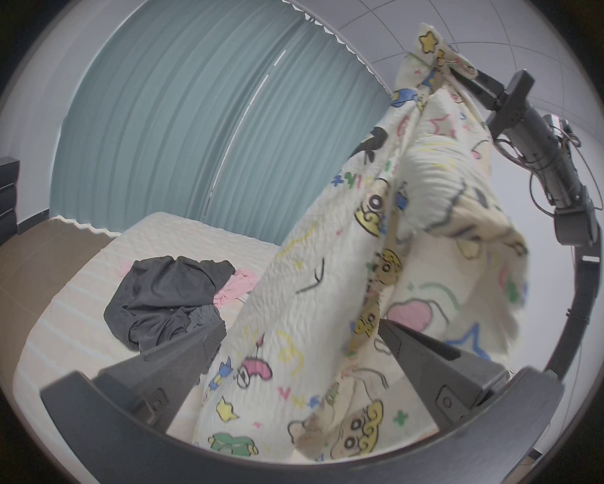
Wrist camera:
What's the depth of point 262,267 in this frame? 86 cm
How far does the camera sit from point 209,311? 37 cm
What is the distance between the camera and point 317,175? 170 cm
